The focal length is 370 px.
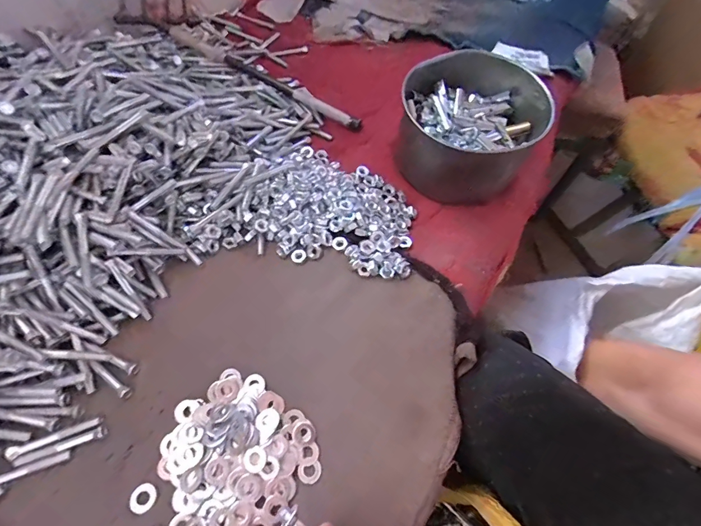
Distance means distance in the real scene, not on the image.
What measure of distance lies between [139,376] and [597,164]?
35.88 inches

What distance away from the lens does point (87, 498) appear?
0.809ft

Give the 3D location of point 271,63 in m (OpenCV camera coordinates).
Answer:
(-0.106, -0.269, 0.497)

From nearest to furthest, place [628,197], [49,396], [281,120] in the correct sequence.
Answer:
[49,396] < [281,120] < [628,197]

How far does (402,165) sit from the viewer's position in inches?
15.52

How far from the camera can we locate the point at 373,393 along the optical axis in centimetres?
28.3

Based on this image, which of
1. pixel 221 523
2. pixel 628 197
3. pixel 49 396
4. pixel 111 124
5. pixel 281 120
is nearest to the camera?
pixel 221 523

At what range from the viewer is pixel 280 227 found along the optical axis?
346 millimetres

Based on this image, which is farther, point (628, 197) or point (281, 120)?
point (628, 197)

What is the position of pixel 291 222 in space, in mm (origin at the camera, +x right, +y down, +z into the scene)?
(-55, -38, 348)

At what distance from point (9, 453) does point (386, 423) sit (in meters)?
0.261

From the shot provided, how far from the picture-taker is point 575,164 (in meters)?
0.812

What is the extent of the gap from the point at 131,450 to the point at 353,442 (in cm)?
15.9

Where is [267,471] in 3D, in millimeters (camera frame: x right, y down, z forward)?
(-58, 147, 260)

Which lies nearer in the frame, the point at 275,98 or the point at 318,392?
the point at 318,392

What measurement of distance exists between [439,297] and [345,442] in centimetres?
13.8

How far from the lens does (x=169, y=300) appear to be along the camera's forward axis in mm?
320

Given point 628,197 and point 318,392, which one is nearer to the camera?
point 318,392

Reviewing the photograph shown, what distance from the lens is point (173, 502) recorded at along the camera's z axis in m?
0.247

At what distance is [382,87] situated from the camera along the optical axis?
19.01 inches

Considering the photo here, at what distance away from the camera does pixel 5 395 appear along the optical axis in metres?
0.270

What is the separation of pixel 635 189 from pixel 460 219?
75.0cm

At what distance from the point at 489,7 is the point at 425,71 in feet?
1.187
